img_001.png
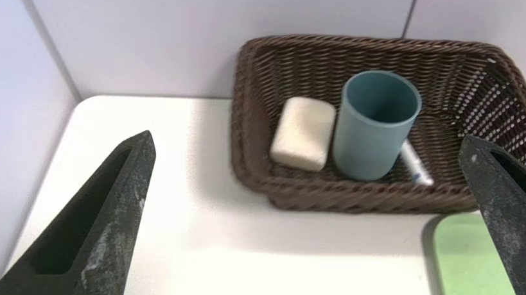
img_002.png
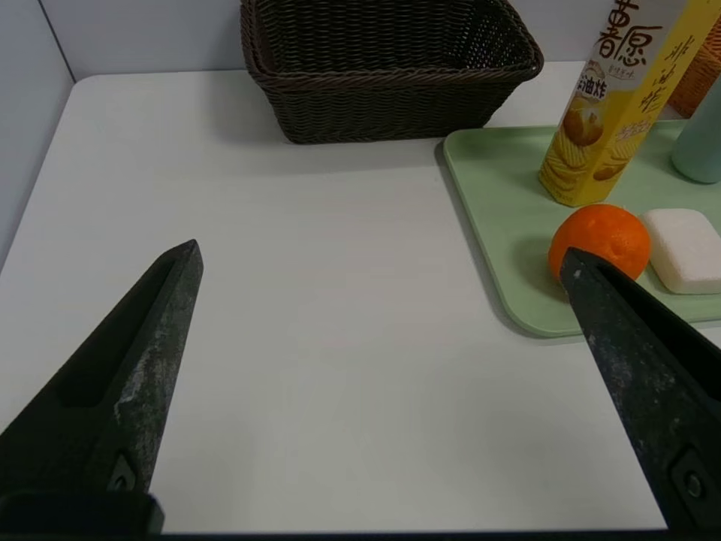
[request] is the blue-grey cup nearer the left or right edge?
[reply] Right
